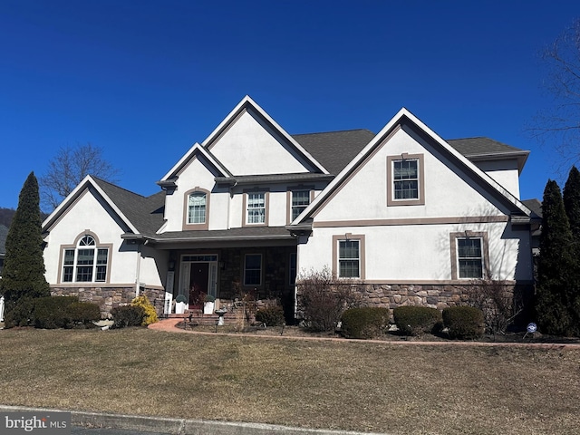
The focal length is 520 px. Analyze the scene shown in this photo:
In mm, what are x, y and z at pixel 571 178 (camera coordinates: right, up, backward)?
(8558, 1171, -15695)

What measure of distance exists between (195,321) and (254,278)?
3.21 meters

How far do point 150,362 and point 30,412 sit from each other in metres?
3.83

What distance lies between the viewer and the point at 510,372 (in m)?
10.7

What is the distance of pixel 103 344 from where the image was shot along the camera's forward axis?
1460 cm

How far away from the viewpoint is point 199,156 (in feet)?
74.1

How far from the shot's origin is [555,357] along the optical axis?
1158 centimetres

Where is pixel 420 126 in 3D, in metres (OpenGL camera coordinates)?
(4.51, 3.16, -17.91)

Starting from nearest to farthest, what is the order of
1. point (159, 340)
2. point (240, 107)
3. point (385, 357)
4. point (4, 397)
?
point (4, 397), point (385, 357), point (159, 340), point (240, 107)

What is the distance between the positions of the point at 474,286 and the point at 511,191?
222 inches

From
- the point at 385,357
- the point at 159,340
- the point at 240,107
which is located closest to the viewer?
the point at 385,357

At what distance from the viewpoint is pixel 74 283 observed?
838 inches

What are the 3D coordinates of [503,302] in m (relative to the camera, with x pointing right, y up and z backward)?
(6.56, -2.60, -15.86)

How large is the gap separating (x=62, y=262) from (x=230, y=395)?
1503cm

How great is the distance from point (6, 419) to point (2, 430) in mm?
374

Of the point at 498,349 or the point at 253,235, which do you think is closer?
the point at 498,349

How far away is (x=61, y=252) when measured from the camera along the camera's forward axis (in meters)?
21.8

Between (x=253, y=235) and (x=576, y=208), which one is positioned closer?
(x=576, y=208)

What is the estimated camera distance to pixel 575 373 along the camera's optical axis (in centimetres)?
1050

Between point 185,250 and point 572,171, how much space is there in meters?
15.2

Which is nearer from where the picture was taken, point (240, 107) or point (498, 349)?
point (498, 349)

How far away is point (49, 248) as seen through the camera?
72.1ft

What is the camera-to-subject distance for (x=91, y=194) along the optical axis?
2212cm
